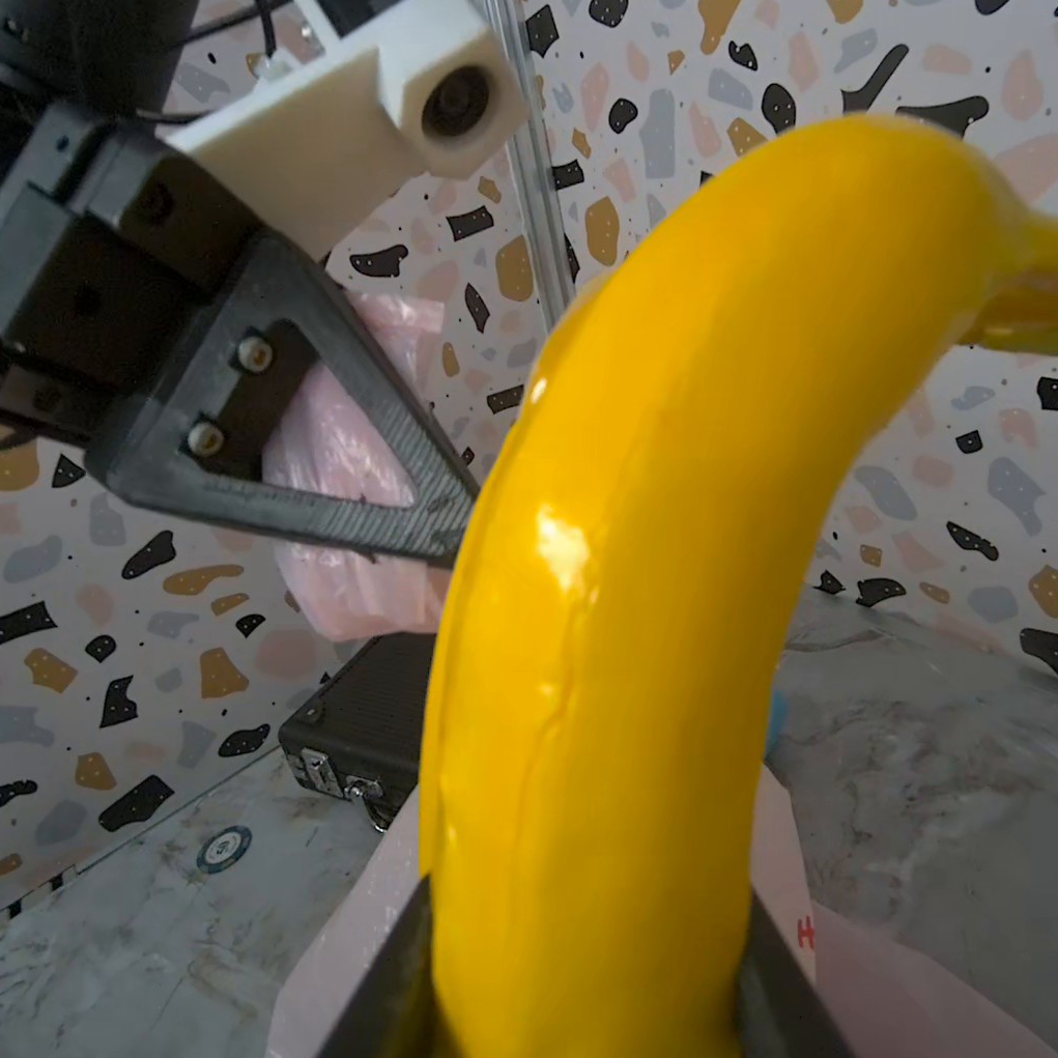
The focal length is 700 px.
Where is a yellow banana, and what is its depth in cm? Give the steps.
Position in the image: (859, 250)
Endpoints: (436, 1049), (1007, 187)
Span in pixels = √((1007 - 436)² + (1049 - 187)²) = 1034 px
Real span ≈ 10.2 cm
Depth = focal length · real span / span in pixels = 700 · 10.2 / 1034 = 6.9 cm
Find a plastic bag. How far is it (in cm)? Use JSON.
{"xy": [326, 453], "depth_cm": 16.6}
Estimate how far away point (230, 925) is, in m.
0.486
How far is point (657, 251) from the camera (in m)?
0.067
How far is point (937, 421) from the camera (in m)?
0.550
